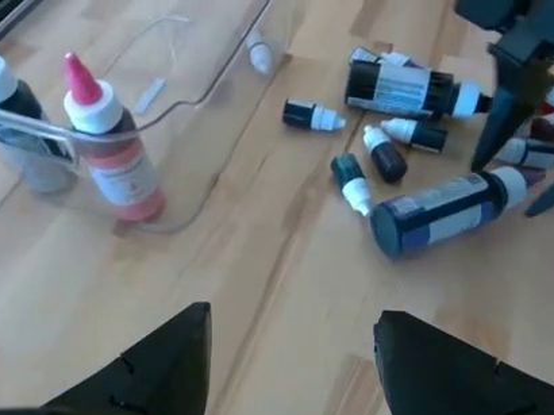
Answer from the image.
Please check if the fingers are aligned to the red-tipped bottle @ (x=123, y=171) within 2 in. No
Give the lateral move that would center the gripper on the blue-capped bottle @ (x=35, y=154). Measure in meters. 0.145 m left
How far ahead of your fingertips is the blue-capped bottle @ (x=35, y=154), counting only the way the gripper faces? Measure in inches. 6.6 in
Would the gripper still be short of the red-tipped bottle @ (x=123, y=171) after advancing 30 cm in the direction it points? No
